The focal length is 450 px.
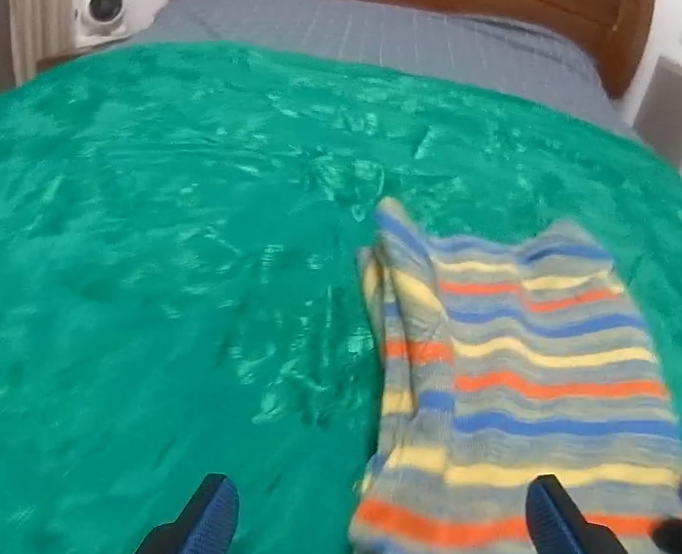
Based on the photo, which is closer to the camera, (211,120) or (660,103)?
(211,120)

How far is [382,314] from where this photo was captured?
239 millimetres

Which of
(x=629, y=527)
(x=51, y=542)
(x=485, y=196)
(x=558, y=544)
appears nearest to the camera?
(x=558, y=544)

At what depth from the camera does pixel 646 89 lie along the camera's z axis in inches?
58.39

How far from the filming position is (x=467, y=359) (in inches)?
8.87

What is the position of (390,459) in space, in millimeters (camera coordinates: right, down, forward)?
(19, 73, 169)

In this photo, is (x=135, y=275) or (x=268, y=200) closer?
(x=135, y=275)

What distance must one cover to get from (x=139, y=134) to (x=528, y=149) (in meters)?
0.485

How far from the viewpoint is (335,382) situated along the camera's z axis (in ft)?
0.677

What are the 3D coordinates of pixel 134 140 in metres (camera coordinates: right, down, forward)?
(-0.213, -0.149, 0.419)

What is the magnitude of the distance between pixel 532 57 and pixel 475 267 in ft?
4.039

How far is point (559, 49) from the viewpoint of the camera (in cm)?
123.7

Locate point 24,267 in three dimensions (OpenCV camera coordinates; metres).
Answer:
(-0.212, -0.017, 0.248)

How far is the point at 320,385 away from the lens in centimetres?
20.5

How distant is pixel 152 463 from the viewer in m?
0.161

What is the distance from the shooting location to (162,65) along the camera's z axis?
2.392 ft

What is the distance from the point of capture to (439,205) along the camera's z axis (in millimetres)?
370

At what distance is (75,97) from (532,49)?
50.17 inches

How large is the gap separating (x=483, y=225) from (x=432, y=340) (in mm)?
175

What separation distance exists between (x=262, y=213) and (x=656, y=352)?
300 mm

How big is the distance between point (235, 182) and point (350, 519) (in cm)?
27.7

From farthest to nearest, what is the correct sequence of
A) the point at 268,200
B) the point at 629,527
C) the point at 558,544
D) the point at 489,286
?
the point at 268,200
the point at 489,286
the point at 629,527
the point at 558,544

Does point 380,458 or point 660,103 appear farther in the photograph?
point 660,103
